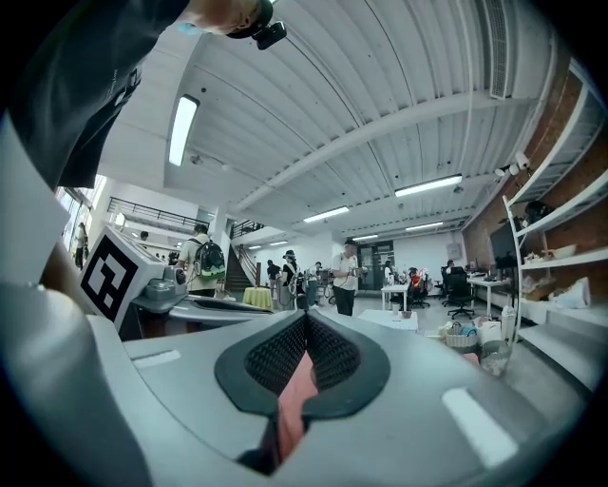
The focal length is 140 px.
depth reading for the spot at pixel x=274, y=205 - 3.79m.
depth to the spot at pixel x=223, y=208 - 3.48m.
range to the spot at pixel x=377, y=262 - 5.33m.
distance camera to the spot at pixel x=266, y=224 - 4.37m.
